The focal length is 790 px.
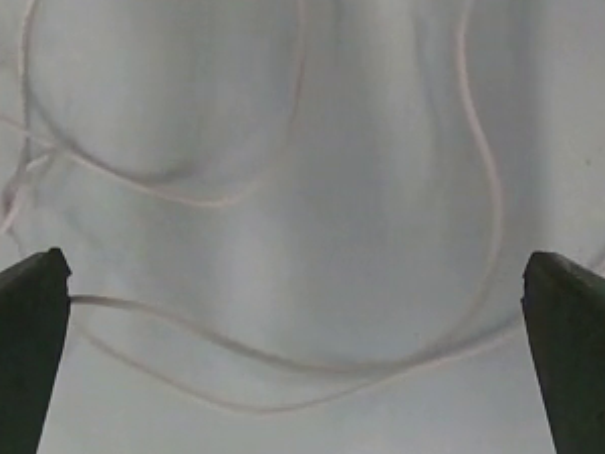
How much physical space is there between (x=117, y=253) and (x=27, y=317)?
78mm

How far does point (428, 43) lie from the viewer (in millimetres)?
184

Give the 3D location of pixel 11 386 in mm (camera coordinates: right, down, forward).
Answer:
(-45, 24, 122)

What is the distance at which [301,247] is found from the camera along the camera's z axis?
0.650ft

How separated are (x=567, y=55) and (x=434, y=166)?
4.0 centimetres

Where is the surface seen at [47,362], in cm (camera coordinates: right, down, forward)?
(-4.5, 2.4, 14.0)

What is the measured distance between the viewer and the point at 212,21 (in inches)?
7.48

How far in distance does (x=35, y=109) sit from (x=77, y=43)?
0.068 ft

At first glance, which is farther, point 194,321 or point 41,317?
point 194,321

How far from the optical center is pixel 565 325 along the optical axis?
13.0cm

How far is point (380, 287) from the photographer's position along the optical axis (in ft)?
0.647

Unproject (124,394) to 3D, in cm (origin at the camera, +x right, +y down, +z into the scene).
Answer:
(-4.8, 4.5, 21.4)

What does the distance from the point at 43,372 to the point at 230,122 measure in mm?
81

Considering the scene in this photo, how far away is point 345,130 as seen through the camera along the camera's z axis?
0.626 feet

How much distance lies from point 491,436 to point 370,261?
54mm

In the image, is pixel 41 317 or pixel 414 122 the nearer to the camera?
pixel 41 317

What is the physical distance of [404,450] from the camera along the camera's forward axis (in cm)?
20.5

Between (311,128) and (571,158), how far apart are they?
6.2 cm

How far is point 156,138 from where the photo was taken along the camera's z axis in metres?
0.198

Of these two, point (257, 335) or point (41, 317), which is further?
point (257, 335)

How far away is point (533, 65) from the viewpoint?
0.181 metres
